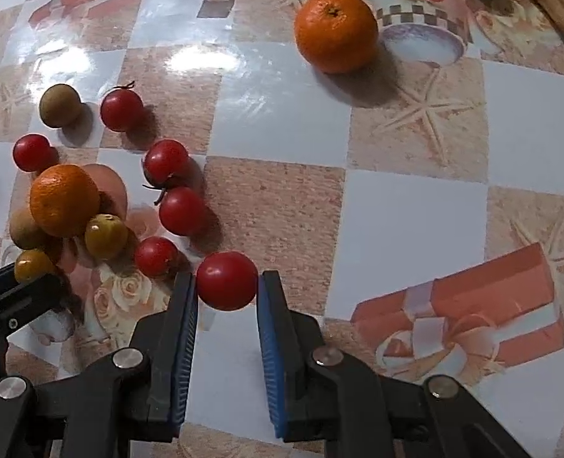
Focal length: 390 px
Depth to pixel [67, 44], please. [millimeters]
~207 millimeters
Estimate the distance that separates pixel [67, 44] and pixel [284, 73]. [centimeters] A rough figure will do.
~16 centimeters
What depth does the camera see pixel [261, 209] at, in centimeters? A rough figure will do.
~17 centimeters
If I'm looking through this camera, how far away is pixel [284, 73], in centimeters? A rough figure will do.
~18 centimeters
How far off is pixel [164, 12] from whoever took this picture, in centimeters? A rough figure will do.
~19 centimeters
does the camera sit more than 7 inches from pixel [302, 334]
no
